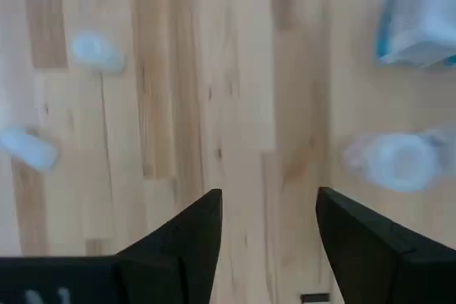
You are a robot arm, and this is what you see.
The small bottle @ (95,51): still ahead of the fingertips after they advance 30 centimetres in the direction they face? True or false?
False.

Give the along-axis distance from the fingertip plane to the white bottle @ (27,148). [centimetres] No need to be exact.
Approx. 22 centimetres.

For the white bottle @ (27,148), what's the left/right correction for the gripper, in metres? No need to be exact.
Left: 0.27 metres.

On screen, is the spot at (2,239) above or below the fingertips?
Below.

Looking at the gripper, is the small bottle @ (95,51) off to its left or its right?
Left.

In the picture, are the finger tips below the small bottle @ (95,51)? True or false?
True.

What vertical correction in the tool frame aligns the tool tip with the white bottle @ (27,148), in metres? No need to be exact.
Down: 0.05 metres.

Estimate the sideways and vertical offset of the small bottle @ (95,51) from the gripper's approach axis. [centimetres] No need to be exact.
Left: 17 centimetres; up: 6 centimetres.

